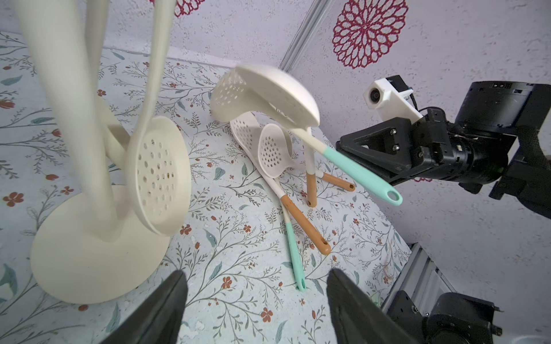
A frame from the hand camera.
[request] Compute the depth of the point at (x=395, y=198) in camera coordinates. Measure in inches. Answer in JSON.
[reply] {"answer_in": 8.1}
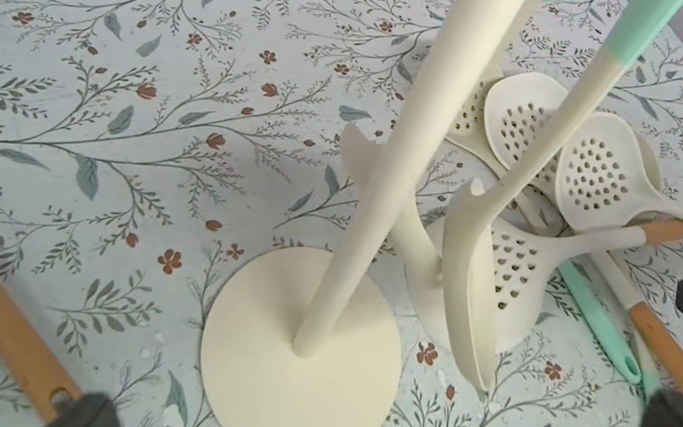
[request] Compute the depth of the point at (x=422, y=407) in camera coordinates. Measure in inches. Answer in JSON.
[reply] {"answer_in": 16.3}
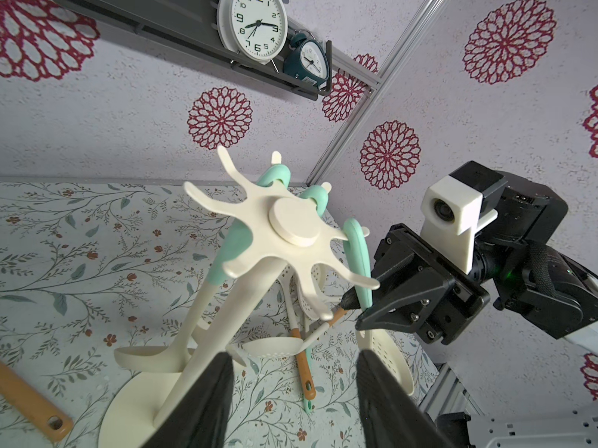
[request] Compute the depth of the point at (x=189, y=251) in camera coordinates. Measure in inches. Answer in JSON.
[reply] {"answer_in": 21.6}
